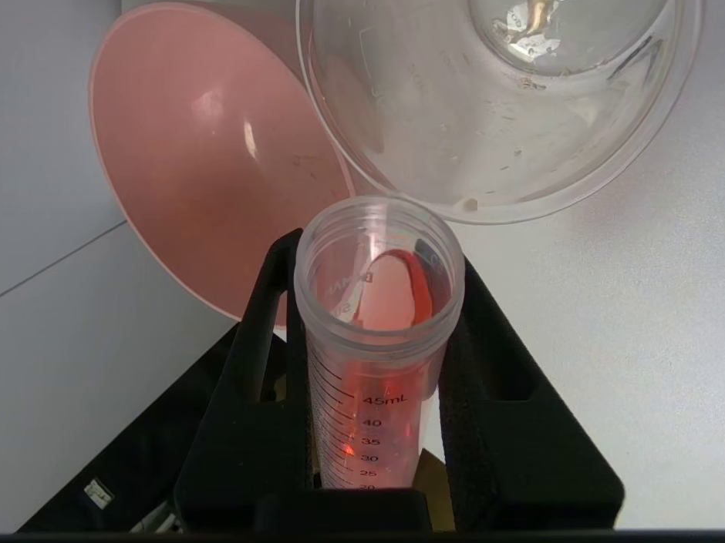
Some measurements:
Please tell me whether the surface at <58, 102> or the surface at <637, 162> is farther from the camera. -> The surface at <58, 102> sits farther back.
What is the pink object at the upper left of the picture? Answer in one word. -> Bowl
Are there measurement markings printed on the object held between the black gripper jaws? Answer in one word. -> Yes
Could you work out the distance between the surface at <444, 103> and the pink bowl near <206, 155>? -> I'd say 13.4 cm.
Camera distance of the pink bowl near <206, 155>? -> 27.3 cm or so.
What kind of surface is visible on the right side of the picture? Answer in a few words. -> A plain, pale grey-white surface
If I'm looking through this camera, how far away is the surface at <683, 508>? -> Depth: 28.8 cm.
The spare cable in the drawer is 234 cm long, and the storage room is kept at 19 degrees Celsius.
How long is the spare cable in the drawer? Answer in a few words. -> 234 cm
